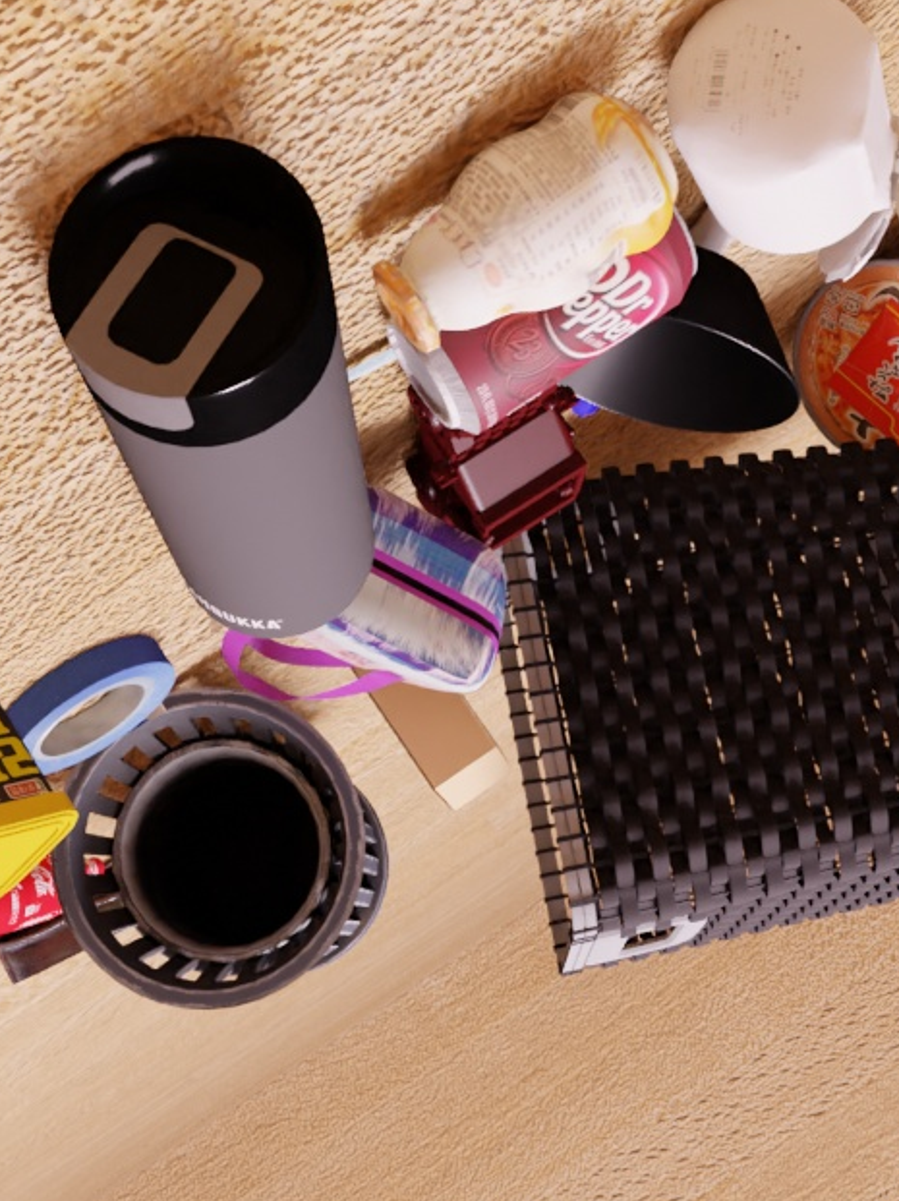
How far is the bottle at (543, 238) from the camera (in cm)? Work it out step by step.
Edges: (390, 321), (660, 140)
Physical size across the line of sight ≈ 11.7 cm
Size in the image = √((660 - 390)² + (321 - 140)²) = 325 px
Focal length ≈ 1770 px
Depth = focal length × physical size / size in the image = 1770 × 11.7 / 325 = 63.7 cm
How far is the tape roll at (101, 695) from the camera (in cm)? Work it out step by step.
Edges: (23, 743), (164, 653)
Physical size across the line of sight ≈ 8.2 cm
Size in the image = √((164 - 23)² + (743 - 653)²) = 167 px
Depth = focal length × physical size / size in the image = 1770 × 8.2 / 167 = 86.9 cm
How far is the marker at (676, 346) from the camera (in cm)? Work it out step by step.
Edges: (567, 378), (760, 377)
Physical size across the line of sight ≈ 9.2 cm
Size in the image = √((760 - 567)² + (378 - 377)²) = 193 px
Depth = focal length × physical size / size in the image = 1770 × 9.2 / 193 = 84.4 cm
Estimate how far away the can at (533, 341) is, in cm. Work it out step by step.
Edges: (409, 382), (695, 273)
Physical size across the line of sight ≈ 12.1 cm
Size in the image = √((695 - 409)² + (382 - 273)²) = 306 px
Depth = focal length × physical size / size in the image = 1770 × 12.1 / 306 = 70.0 cm
